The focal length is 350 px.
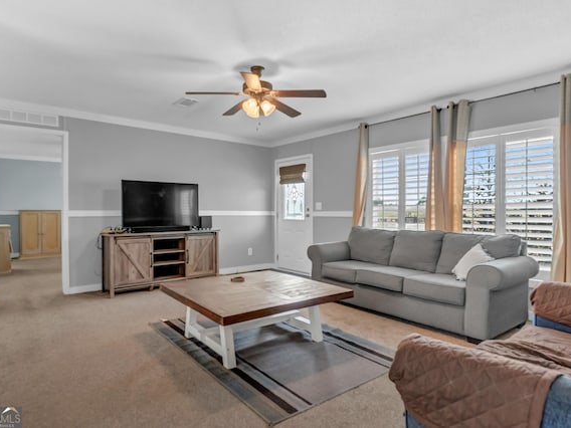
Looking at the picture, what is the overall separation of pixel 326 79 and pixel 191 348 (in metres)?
2.88

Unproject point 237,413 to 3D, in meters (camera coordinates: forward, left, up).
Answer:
(1.99, 0.27, -1.13)

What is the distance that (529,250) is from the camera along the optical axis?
12.1 feet

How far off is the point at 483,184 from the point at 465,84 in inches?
43.8

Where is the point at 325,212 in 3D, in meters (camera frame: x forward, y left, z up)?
(5.90, -0.66, 0.03)

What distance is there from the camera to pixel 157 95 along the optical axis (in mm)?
4157

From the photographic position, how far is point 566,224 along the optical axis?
336 centimetres

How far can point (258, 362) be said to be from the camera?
104 inches

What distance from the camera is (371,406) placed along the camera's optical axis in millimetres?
2078

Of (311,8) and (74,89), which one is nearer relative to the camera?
(311,8)

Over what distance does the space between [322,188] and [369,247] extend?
173cm

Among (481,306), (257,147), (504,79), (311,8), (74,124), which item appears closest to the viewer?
(311,8)

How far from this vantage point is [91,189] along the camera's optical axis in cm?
496

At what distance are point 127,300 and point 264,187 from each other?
3339 mm

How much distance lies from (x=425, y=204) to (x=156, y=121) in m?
4.06

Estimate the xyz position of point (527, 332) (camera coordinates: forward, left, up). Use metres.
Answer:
(1.99, -1.35, -0.66)

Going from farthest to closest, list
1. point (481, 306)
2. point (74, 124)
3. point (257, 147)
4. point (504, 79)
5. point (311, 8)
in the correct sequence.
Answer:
point (257, 147), point (74, 124), point (504, 79), point (481, 306), point (311, 8)

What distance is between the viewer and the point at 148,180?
5471 mm

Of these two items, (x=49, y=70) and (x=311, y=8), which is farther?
(x=49, y=70)

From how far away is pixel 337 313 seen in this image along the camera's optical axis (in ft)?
12.7

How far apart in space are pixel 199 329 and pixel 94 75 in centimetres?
270

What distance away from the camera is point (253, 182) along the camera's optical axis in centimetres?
671

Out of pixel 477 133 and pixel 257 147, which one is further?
pixel 257 147
